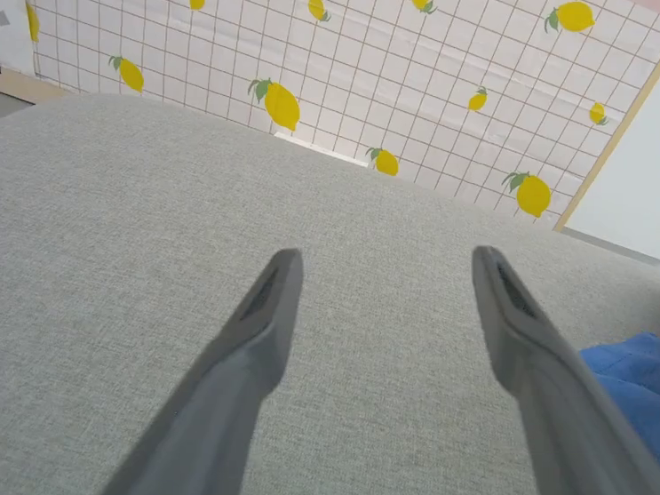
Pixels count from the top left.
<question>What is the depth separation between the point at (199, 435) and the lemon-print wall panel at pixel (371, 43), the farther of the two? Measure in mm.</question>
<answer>757</answer>
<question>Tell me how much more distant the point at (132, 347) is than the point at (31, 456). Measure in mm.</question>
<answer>43</answer>
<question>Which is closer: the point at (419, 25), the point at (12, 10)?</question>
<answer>point at (419, 25)</answer>
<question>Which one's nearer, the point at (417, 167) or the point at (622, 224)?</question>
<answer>point at (417, 167)</answer>
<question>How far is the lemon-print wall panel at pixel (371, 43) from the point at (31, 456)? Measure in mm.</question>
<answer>829</answer>
